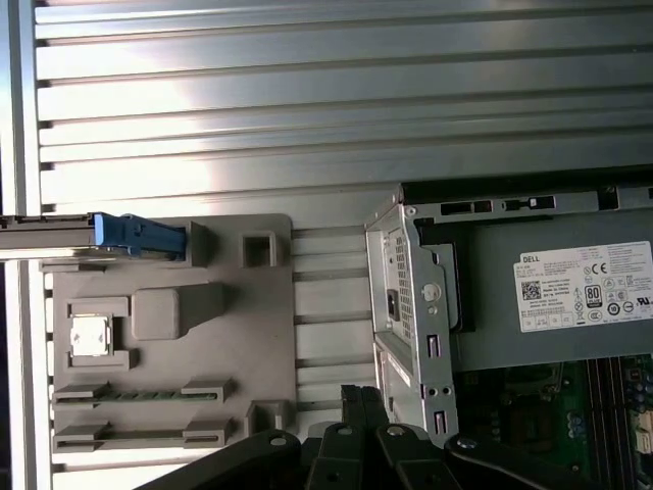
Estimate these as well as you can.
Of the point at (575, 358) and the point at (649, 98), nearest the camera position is the point at (575, 358).
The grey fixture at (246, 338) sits 36.5 centimetres from the camera.
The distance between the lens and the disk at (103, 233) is 20.7 centimetres.
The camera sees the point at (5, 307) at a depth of 38.1 centimetres.
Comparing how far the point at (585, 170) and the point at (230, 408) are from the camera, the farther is the point at (230, 408).
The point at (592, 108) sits 38.3 centimetres from the camera.
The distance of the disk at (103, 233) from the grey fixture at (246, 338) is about 18.6 centimetres.
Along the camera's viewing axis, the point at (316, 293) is 37.2 centimetres out.
